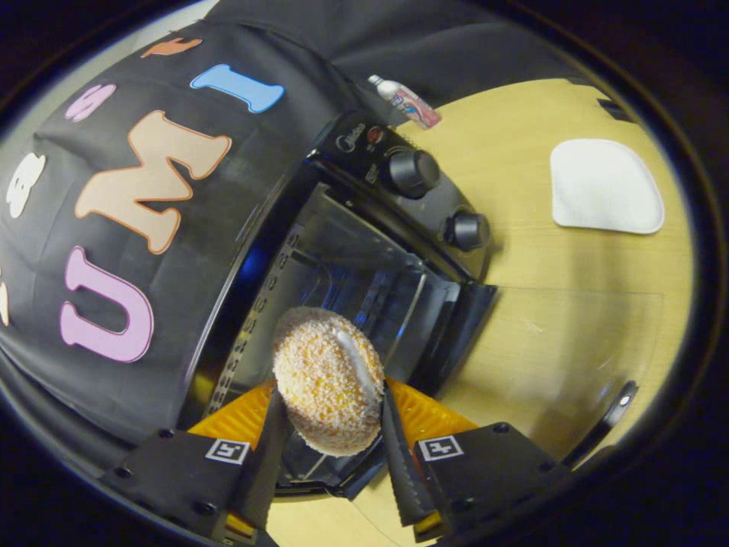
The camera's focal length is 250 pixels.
depth of the black cloth wall at x=148, y=250 - 408 millimetres.
the light wooden table at x=512, y=152 ↔ the black cloth wall at x=148, y=250 distance - 732 millimetres.
the light wooden table at x=512, y=152 camera distance - 269 millimetres.
the spot at pixel x=544, y=261 z distance from camera - 189 millimetres.
depth reading for the spot at pixel x=454, y=264 - 191 millimetres.
distance the spot at pixel x=490, y=312 to the spot at pixel x=544, y=261 - 78 millimetres.
measured depth of the spot at pixel x=514, y=292 - 200 millimetres.
